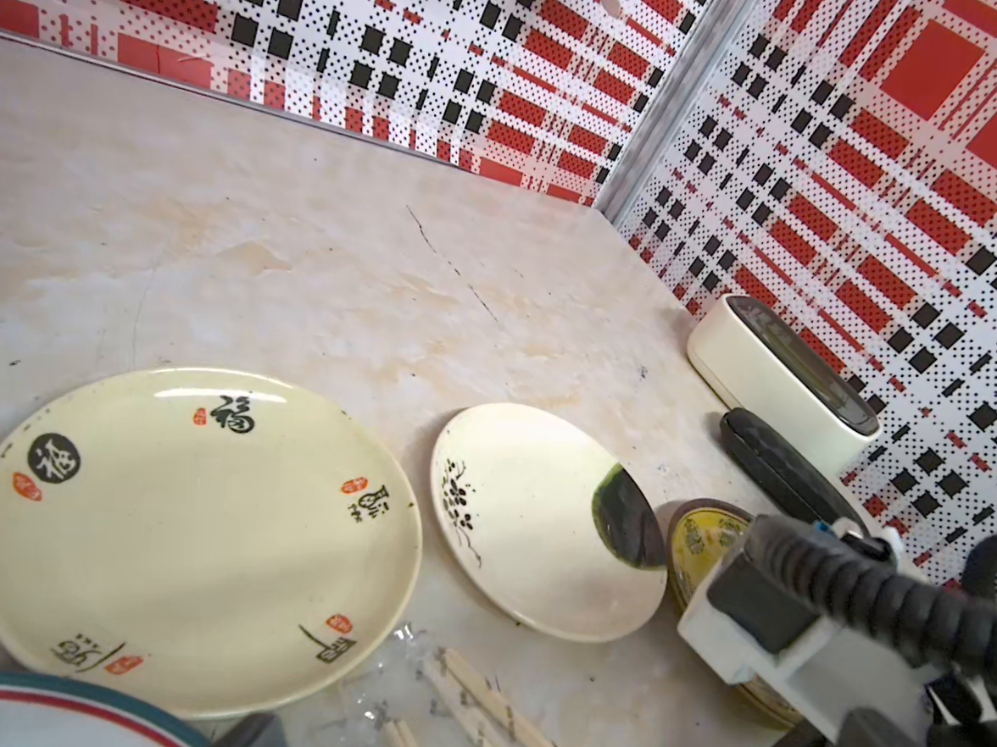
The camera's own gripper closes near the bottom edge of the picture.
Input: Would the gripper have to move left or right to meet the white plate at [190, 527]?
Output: left
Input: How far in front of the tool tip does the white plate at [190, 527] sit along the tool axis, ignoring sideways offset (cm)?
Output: 12.0
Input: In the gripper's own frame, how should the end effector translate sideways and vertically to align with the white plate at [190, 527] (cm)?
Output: left: 14.4; down: 4.9
